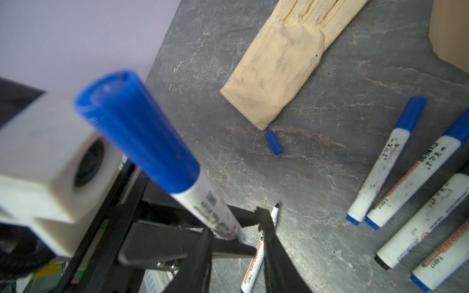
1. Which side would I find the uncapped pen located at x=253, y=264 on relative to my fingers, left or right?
right
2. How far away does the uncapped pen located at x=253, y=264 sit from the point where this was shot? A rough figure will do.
about 22 centimeters
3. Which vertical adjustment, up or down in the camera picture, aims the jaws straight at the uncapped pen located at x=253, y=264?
down
